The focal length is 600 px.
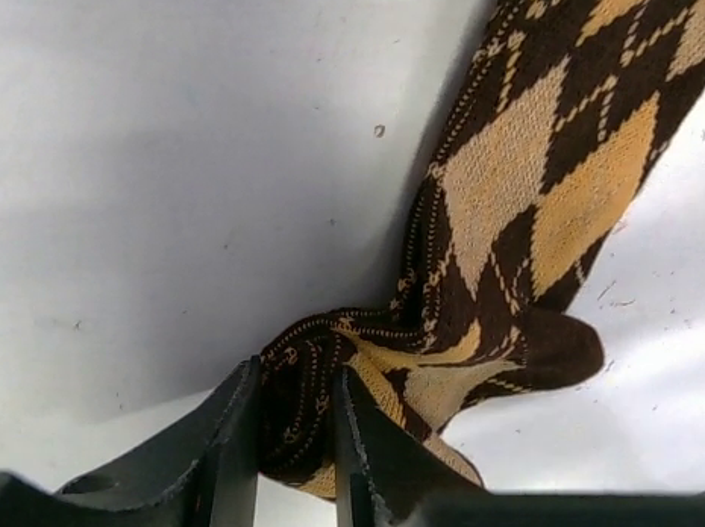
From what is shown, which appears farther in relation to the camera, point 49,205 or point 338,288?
point 338,288

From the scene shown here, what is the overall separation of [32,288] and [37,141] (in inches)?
1.17

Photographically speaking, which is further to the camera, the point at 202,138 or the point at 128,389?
the point at 128,389

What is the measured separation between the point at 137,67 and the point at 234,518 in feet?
0.263

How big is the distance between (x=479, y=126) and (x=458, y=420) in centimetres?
11.9

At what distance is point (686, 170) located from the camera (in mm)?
193

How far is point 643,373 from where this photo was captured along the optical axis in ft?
0.879

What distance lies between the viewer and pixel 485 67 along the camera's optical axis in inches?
5.02

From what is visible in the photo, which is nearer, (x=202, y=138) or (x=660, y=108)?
(x=202, y=138)

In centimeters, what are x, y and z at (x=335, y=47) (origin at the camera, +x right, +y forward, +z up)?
(-0.3, 11.5, 4.1)

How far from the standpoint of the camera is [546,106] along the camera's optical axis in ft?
0.458

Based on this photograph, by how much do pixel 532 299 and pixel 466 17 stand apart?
0.273 feet

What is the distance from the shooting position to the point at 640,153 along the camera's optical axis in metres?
0.158

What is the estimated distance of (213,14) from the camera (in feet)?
0.331

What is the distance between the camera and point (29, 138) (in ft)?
0.318

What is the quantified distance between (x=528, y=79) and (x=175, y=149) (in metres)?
0.077

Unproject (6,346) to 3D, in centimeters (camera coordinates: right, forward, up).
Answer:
(-7.0, 11.5, -1.7)

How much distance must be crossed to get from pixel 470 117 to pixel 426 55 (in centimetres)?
1.7

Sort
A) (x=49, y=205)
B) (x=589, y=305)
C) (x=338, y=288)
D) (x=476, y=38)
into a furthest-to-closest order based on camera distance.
(x=589, y=305) → (x=338, y=288) → (x=476, y=38) → (x=49, y=205)

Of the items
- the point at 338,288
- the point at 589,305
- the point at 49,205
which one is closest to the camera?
the point at 49,205

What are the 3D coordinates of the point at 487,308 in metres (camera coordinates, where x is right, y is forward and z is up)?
(0.035, 0.154, -0.012)

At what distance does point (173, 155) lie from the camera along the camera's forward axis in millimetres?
111

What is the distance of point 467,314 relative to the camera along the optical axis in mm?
149
